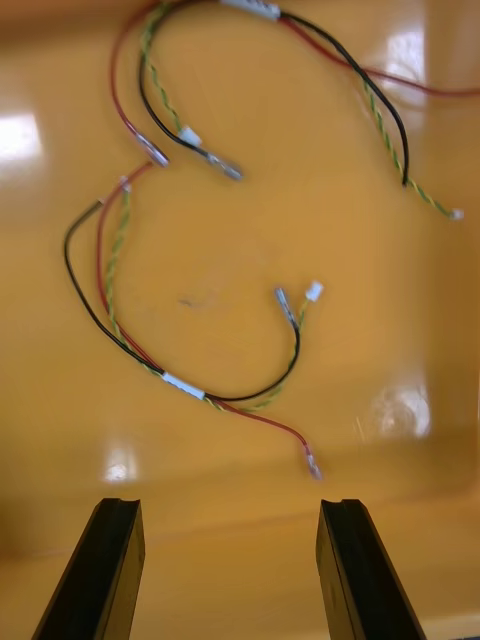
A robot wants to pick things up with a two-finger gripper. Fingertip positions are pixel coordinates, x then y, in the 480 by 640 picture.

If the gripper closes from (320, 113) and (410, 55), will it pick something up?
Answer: Yes

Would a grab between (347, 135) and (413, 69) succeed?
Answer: Yes

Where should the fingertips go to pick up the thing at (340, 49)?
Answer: [[353, 123], [407, 84]]

